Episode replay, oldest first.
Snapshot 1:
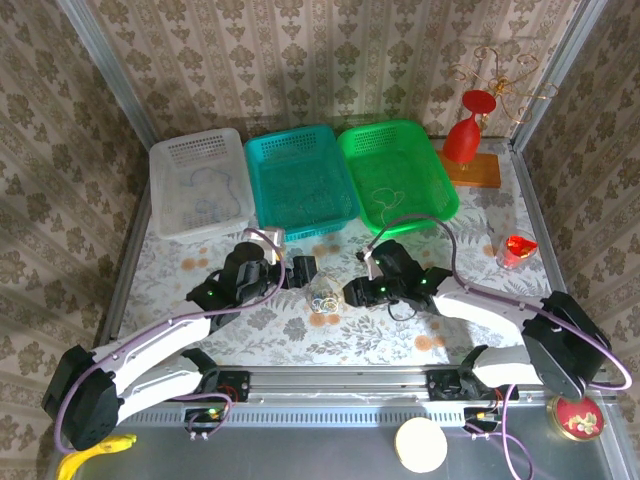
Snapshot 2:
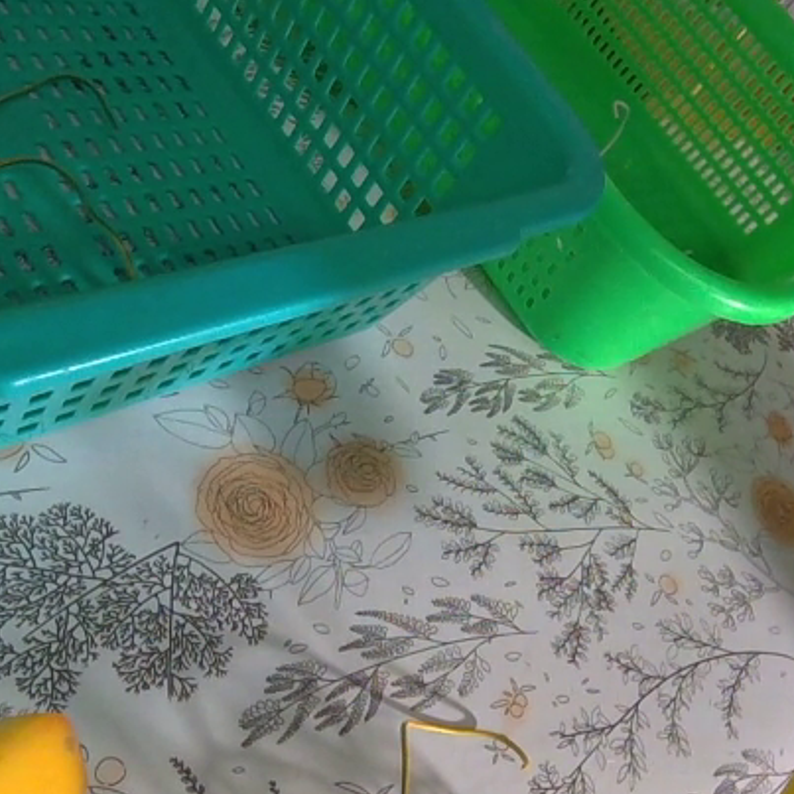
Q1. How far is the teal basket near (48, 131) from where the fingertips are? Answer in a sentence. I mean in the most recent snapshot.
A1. Measured from the fingertips, the teal basket near (48, 131) is 291 mm away.

